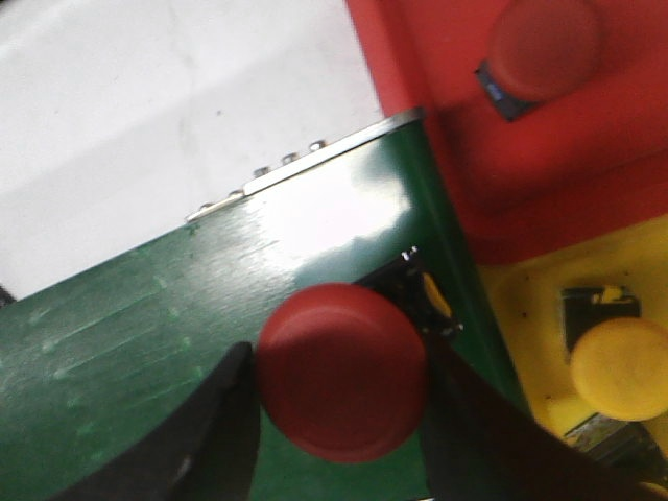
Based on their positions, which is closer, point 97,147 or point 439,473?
point 439,473

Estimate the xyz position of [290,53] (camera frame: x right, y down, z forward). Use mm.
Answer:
(-22, -101, 282)

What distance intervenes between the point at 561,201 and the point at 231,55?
191 mm

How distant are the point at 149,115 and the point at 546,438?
0.952ft

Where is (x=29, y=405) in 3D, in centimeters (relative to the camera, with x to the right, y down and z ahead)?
(-15.5, 8.6, 26.7)

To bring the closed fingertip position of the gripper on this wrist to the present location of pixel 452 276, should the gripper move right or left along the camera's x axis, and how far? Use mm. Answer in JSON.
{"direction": "right", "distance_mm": 46}

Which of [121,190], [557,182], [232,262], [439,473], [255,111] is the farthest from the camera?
[121,190]

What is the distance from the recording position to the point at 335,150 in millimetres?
209

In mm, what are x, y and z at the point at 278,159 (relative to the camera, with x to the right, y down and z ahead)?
(-30, -45, 291)

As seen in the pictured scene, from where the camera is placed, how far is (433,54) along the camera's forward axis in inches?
10.25

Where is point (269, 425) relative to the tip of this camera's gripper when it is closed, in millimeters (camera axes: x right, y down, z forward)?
(-31, 53, 118)

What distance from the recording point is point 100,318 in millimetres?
249

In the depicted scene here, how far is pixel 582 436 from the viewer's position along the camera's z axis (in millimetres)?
253

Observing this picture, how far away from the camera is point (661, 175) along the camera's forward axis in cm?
22.1

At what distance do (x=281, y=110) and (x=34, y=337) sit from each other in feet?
0.57

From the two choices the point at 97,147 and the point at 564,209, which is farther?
the point at 97,147

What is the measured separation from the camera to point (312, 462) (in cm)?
23.1

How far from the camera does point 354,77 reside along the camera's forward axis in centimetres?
27.5

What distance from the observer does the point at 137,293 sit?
0.24 meters

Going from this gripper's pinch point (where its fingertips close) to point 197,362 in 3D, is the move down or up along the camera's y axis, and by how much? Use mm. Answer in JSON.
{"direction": "down", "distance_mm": 26}

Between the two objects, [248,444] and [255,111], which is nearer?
[248,444]

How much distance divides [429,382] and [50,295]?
0.22 meters

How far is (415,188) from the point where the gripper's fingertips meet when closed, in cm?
10.7

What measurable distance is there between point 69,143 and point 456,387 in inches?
12.24

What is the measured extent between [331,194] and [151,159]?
5.85 inches

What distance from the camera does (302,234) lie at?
21.8cm

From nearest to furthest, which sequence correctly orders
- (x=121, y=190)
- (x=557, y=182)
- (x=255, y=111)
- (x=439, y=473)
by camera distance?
1. (x=439, y=473)
2. (x=557, y=182)
3. (x=255, y=111)
4. (x=121, y=190)
